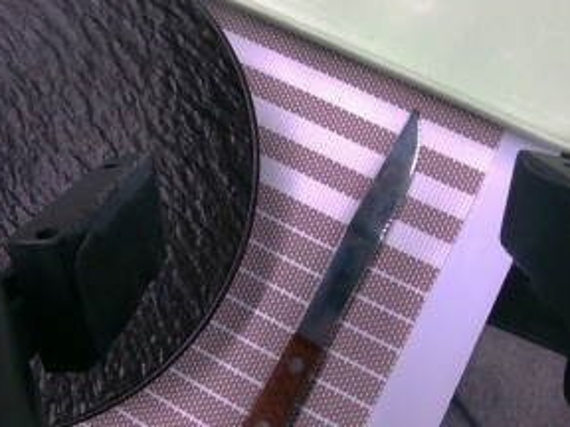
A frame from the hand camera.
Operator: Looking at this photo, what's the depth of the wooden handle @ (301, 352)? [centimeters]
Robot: 17.2
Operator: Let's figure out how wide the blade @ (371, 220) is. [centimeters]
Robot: 1.5
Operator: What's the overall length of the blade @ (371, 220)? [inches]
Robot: 4.0
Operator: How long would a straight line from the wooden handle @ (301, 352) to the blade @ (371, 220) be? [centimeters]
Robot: 6.0
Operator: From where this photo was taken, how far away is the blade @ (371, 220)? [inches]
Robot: 7.1
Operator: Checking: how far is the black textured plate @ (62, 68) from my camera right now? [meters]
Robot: 0.191
